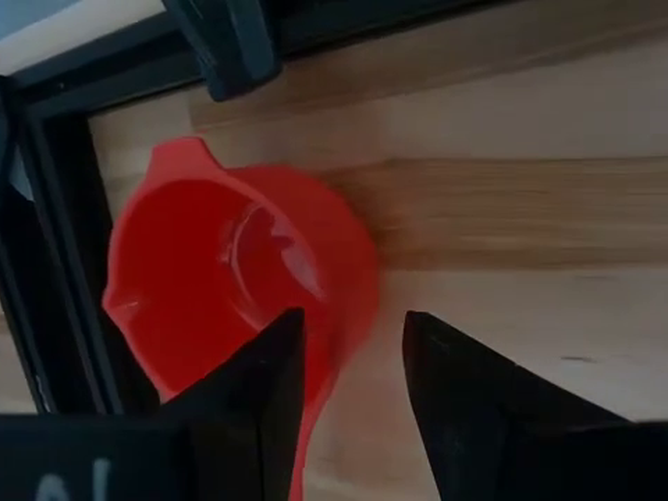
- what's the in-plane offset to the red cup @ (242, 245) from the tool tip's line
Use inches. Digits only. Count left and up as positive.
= +1.4, +0.2
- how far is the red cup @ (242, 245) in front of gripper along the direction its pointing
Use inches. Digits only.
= 1.8
